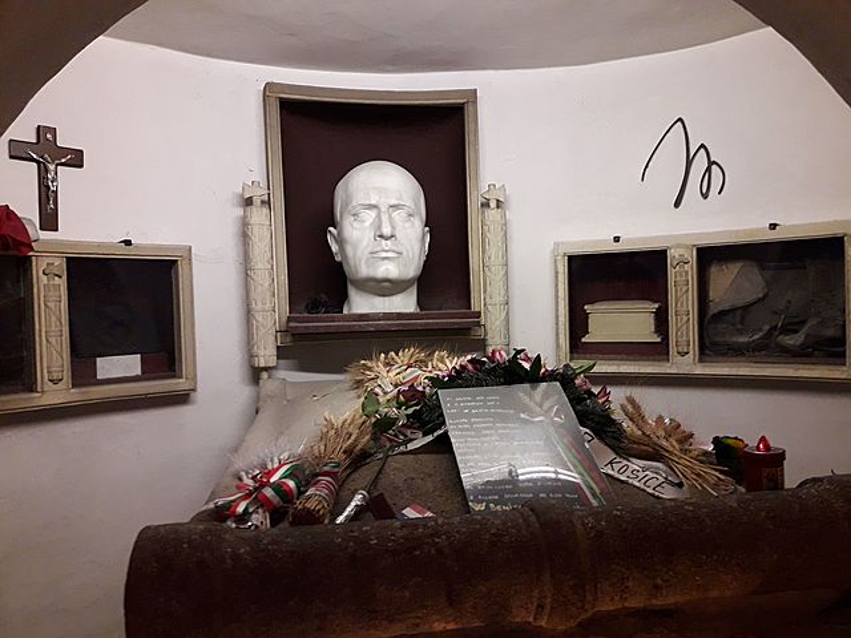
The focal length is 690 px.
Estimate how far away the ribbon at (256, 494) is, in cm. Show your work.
Endpoints: (208, 507), (305, 466)
True span ~ 16.5 cm
Span in pixels = sqrt((305 - 208)**2 + (507 - 466)**2) = 105 px
Depth = focal length * true span / span in pixels = 690 * 16.5 / 105 = 108.4 cm
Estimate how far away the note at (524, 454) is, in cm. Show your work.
Endpoints: (440, 390), (608, 502)
True span ~ 30.6 cm
Span in pixels = sqrt((608 - 440)**2 + (502 - 390)**2) = 202 px
Depth = focal length * true span / span in pixels = 690 * 30.6 / 202 = 104.5 cm
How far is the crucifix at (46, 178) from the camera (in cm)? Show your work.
Endpoints: (46, 125), (46, 231)
True span ~ 30.1 cm
Span in pixels = 231 - 125 = 106 px
Depth = focal length * true span / span in pixels = 690 * 30.1 / 106 = 195.9 cm
